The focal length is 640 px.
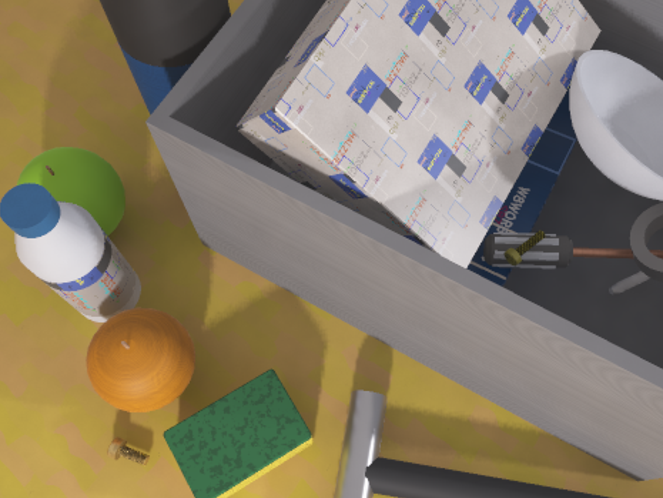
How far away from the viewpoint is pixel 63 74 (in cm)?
59.7

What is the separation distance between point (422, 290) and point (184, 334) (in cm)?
18.1

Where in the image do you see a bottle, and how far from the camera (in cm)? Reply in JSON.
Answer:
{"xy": [70, 253], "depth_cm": 40.3}

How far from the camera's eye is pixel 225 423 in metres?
0.431

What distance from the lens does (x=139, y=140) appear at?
1.863 ft

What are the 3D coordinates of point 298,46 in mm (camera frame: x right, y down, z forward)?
(-20, -119, 382)

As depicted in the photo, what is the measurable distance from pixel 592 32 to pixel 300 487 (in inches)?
14.74

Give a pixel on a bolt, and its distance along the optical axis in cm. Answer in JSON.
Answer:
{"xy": [126, 451], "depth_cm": 44.9}

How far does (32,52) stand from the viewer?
607 millimetres

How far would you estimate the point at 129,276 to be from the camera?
48.2 cm

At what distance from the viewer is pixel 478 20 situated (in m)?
0.386

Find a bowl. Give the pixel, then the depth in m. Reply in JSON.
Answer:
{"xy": [642, 130], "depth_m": 0.445}

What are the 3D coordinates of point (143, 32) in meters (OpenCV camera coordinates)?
(-0.111, -0.127, 0.385)

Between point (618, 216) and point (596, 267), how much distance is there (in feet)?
0.175

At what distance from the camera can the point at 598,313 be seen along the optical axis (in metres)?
0.499

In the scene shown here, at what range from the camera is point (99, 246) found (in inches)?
16.64
